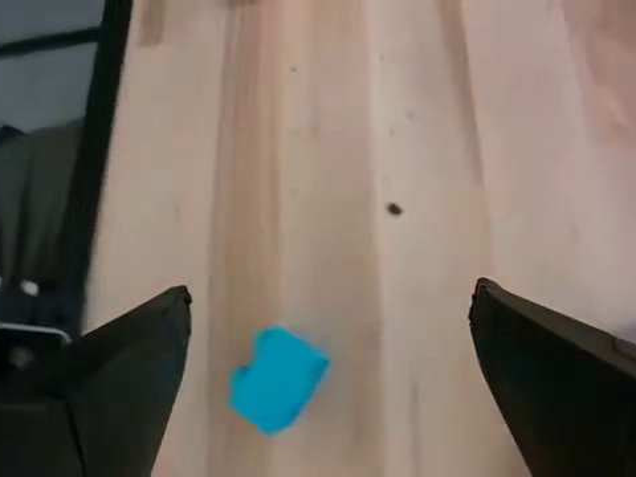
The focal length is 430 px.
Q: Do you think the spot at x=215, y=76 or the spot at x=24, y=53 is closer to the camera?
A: spot at x=215, y=76
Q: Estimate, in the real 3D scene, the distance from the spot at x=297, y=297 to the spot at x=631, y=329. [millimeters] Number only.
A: 126
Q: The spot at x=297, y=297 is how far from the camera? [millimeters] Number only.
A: 187
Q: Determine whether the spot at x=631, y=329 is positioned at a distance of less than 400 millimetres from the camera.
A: yes
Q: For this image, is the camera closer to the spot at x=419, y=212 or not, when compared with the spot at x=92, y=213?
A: yes
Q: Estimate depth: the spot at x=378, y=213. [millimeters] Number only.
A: 191
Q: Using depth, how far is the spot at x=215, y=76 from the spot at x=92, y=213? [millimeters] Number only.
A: 98
